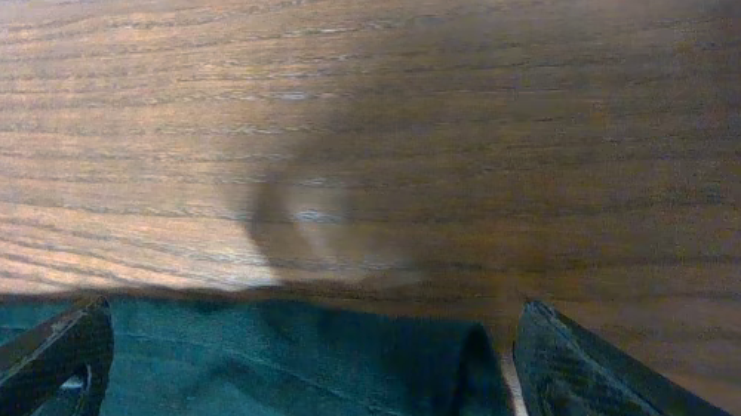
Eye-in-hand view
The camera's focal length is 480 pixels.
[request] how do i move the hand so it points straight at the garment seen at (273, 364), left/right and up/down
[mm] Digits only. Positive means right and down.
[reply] -10, 24
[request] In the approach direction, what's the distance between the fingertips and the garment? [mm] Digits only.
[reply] 16
